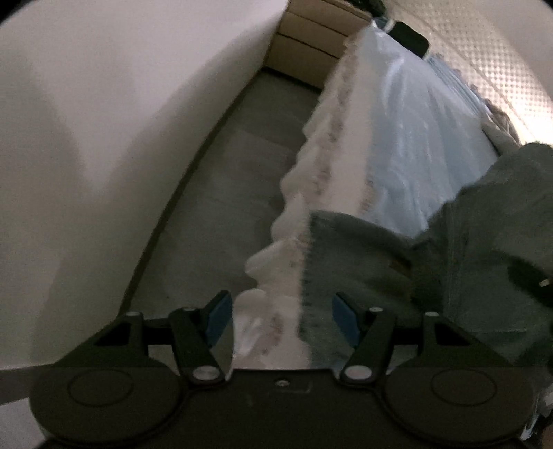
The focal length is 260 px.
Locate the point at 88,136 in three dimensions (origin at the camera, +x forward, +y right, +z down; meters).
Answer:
(0.290, -0.291, -0.155)

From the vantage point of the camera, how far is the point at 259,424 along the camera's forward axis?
4.3cm

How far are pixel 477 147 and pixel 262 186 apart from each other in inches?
34.54

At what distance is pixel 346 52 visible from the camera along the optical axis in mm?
919

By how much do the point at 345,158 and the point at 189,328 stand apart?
0.46m

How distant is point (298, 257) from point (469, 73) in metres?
1.73

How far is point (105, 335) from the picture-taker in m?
0.07

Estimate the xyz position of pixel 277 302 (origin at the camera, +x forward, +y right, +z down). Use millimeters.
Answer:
(403, -2, 104)

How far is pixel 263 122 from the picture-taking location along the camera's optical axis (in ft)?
3.74

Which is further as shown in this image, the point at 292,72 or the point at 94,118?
the point at 292,72

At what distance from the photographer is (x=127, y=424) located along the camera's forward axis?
36 mm

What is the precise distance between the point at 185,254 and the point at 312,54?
1182mm

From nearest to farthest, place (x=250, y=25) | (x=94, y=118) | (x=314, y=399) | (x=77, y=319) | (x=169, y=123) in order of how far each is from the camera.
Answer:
1. (x=314, y=399)
2. (x=94, y=118)
3. (x=77, y=319)
4. (x=169, y=123)
5. (x=250, y=25)

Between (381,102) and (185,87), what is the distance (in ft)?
1.60

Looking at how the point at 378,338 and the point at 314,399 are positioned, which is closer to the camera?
the point at 314,399

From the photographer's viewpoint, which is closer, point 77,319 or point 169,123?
point 77,319

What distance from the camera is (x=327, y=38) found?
100.3 cm

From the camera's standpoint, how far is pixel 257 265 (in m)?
0.64

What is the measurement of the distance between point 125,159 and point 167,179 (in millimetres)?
305

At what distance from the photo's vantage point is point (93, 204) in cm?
38.8

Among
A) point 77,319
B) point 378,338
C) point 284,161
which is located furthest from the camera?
point 284,161

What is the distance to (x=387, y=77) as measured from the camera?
2.002 feet

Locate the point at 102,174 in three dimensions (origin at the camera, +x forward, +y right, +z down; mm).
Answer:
(382, -325, -117)
